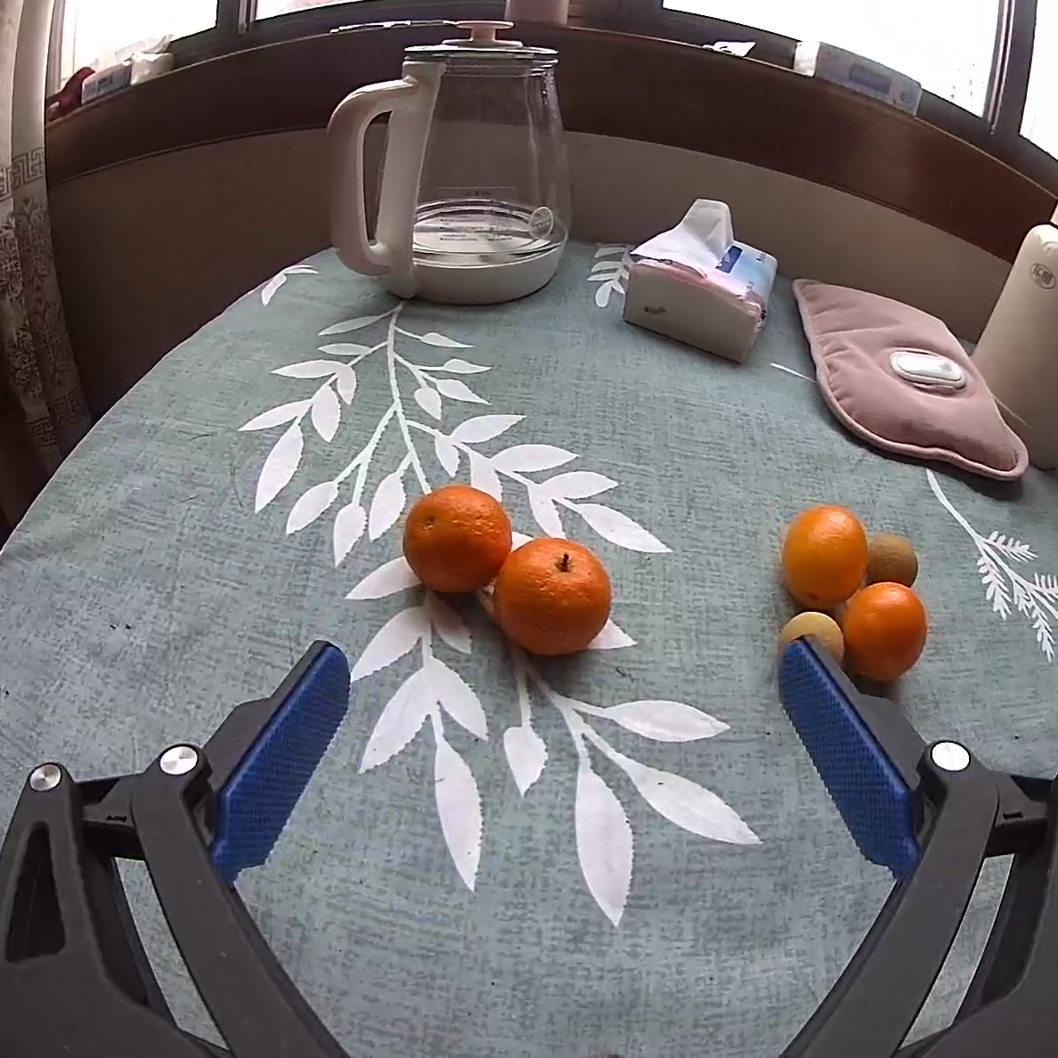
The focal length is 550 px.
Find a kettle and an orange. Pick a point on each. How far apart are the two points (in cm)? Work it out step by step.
Kettle: pixel (472, 215), depth ≈ 35.7 cm
Orange: pixel (458, 529), depth ≈ 18.2 cm
Gap in the image plane ≈ 21.2 cm
Depth gap = 35.7 - 18.2 = 17.5 cm
Total distance = √(gap in the image plane² + depth gap²) = √(21.2² + 17.5²) = 27.5 cm
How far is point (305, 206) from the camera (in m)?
0.516
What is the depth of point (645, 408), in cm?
28.8
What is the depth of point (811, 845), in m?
0.137
